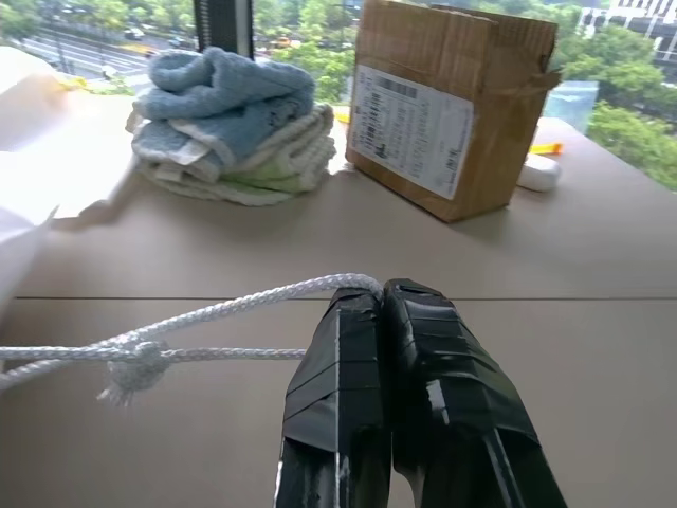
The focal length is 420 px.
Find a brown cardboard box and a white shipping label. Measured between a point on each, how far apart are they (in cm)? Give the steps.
Brown cardboard box: pixel (451, 101), depth ≈ 28.1 cm
White shipping label: pixel (413, 128), depth ≈ 31.2 cm
Difference across the image ≈ 2.2 cm
Depth difference = 31.2 - 28.1 = 3.1 cm
Straight-line distance = sqrt(difference across the image^2 + depth difference^2) = sqrt(2.2^2 + 3.1^2) = 3.8 cm
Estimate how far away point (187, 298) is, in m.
0.225
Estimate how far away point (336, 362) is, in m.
0.064
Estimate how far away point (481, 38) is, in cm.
25.7
